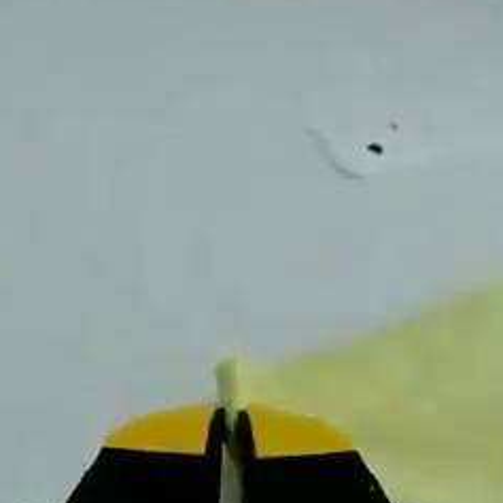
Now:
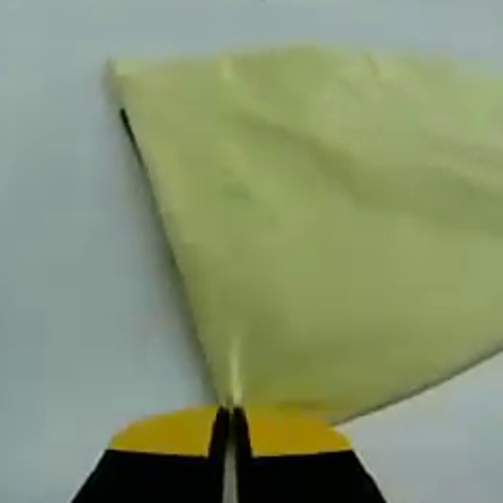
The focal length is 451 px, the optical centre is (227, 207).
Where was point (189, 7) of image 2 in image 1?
[242, 218]
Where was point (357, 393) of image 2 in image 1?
out of view
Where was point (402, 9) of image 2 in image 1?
out of view
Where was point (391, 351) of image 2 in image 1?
out of view
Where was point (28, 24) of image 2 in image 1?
out of view
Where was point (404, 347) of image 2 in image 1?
out of view
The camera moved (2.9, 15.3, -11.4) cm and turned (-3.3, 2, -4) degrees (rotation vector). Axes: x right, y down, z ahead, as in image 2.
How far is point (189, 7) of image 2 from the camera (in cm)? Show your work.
Same point in image 1: (242, 218)
Lens distortion: too large to triangulate
Depth ≈ 33.4 cm
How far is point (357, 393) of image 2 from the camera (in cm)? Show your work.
Same point in image 1: out of view, so can't triangulate
Depth ≈ 12.7 cm
